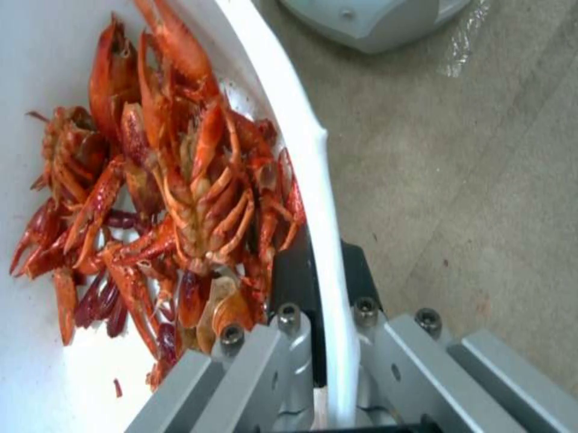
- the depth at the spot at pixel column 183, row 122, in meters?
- 0.163m
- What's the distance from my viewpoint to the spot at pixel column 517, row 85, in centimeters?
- 59.5cm
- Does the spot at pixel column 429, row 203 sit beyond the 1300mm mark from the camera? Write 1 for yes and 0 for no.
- 0
